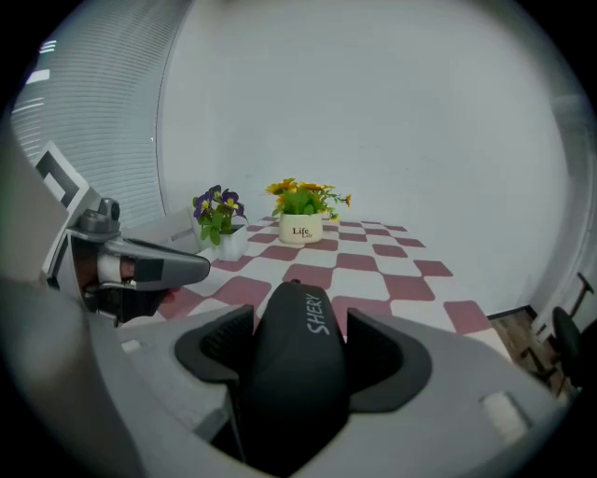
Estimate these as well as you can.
checked table position in the image = (397, 273)
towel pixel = not found
Euclidean the point at (178, 176)–the point at (310, 136) = 647 mm
